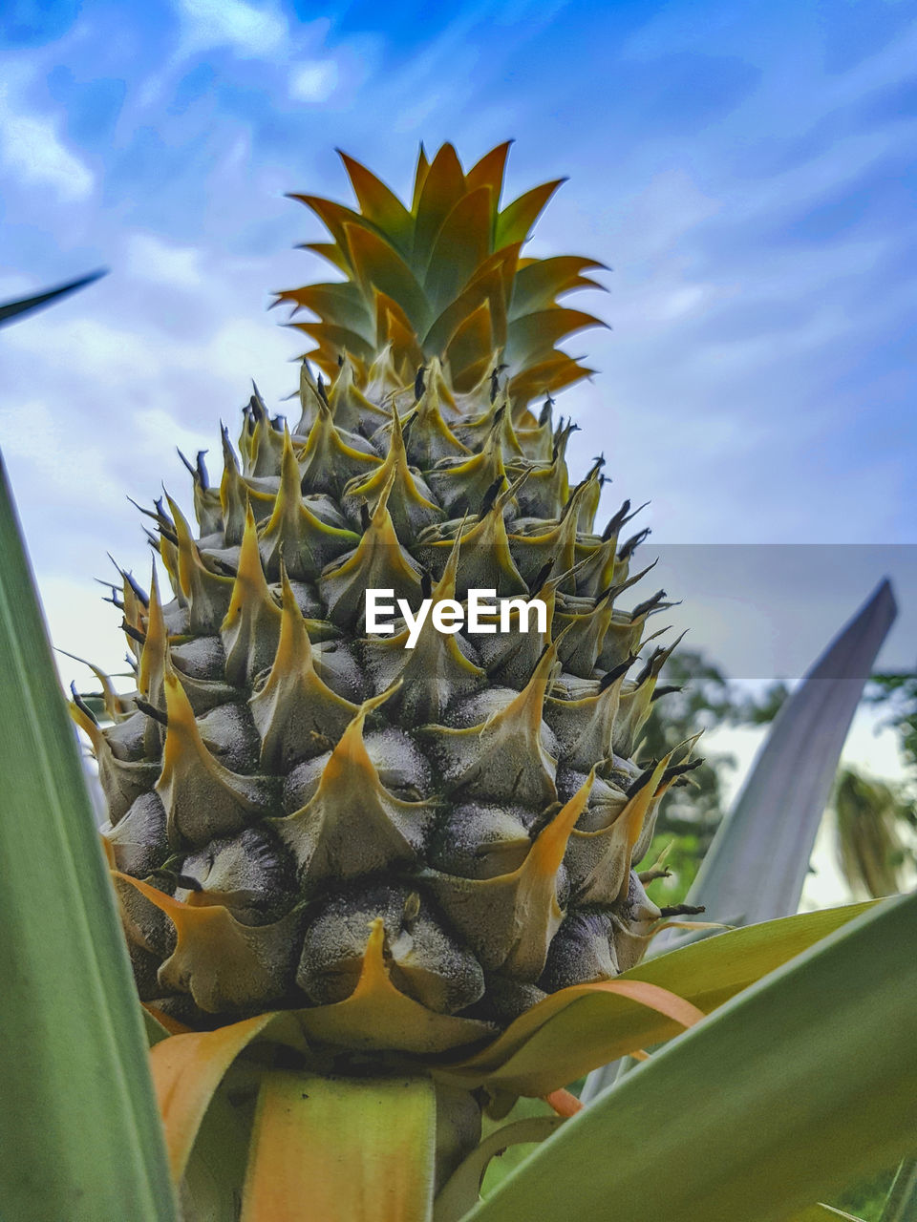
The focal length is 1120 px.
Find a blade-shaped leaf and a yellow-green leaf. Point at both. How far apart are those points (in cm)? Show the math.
Blade-shaped leaf: at (784, 793), depth ~ 33.4 cm
Yellow-green leaf: at (629, 1021), depth ~ 20.3 cm
Gap across the image ~ 6.9 cm
Depth gap = 33.4 - 20.3 = 13.1 cm
Straight-line distance = sqrt(gap across the image**2 + depth gap**2) = sqrt(6.9**2 + 13.1**2) = 14.8 cm
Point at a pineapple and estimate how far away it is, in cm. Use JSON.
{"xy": [373, 731], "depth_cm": 22.2}
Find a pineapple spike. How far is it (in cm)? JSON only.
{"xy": [516, 899], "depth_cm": 20.7}
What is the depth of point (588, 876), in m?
0.223
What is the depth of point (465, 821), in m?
0.213
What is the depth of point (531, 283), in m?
0.366
